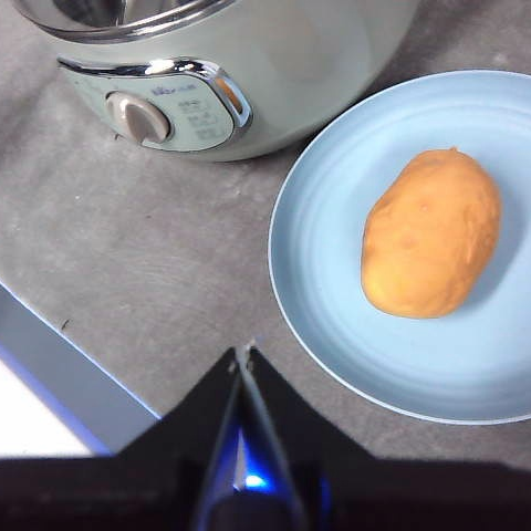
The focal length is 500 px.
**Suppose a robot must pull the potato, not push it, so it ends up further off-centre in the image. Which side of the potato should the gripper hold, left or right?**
right

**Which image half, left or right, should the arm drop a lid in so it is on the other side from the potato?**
left

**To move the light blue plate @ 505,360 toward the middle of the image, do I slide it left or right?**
left

